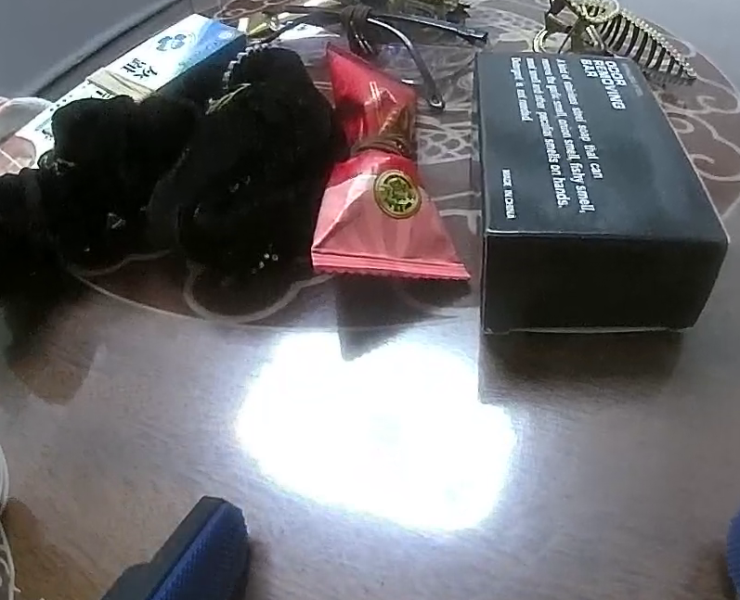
i need the depth for the black box at (590, 185)
In cm, please.
14.0 cm
How far off is the red packet at (382, 185) from whoever took this picture (cm)?
17.9 cm
What is the depth value of the blue-and-white box at (168, 60) (cm)?
26.8 cm
Need the farther of the spot at (287, 310) and the spot at (664, 165) from the camera.
The spot at (287, 310)
I want to know how far the spot at (128, 185) is from the camera. In cm, please.
19.7 cm
